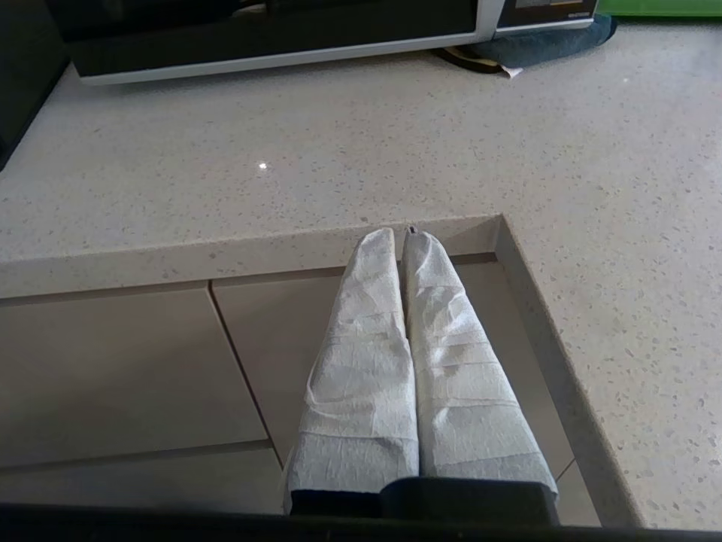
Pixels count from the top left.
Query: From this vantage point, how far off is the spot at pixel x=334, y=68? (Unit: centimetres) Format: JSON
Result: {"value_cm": 46.1}
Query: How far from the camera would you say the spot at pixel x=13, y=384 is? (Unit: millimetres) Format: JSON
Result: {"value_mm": 410}
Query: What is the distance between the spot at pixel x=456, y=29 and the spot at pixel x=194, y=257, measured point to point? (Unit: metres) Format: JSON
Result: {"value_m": 0.327}
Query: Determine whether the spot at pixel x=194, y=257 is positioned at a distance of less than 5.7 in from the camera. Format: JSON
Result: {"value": false}
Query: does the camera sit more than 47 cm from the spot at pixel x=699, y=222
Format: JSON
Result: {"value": false}
